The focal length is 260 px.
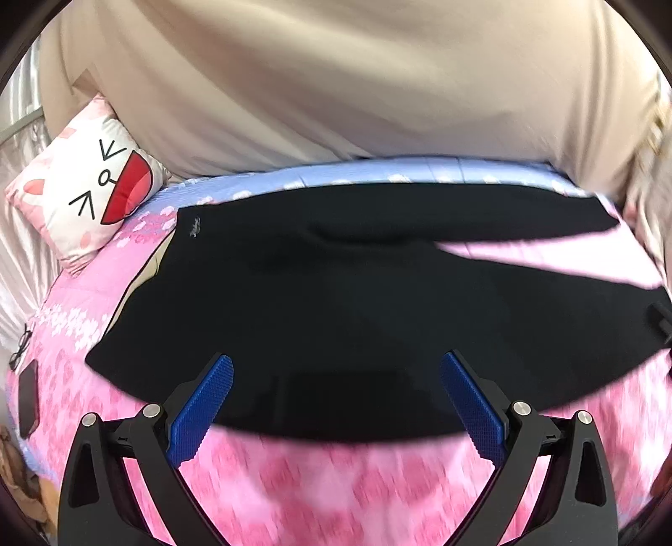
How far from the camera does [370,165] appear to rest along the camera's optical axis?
48.1 centimetres

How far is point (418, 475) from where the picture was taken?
0.465 feet

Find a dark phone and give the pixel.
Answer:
[28, 403]

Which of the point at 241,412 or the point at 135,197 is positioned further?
the point at 135,197

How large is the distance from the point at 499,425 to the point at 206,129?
23.39 inches

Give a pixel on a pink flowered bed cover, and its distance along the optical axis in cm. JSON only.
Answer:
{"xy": [336, 483], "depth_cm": 14.3}

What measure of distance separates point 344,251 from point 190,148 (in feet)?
1.513

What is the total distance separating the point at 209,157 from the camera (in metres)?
0.481

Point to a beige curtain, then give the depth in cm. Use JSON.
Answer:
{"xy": [336, 84], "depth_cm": 31.7}

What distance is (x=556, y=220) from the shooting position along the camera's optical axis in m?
0.310

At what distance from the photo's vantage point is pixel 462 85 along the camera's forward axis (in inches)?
11.40

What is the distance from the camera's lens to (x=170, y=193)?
1.744 feet

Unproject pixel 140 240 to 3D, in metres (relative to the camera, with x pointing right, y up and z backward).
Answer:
(-0.390, 0.082, -0.403)

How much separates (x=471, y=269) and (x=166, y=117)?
623mm

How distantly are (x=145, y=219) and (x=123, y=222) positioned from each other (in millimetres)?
110

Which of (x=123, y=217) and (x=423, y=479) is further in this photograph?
(x=123, y=217)

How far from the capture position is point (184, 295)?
26.7cm

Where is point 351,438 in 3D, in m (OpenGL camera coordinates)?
(0.010, -0.114, -0.165)

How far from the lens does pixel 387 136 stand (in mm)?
414

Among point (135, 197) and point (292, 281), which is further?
point (135, 197)
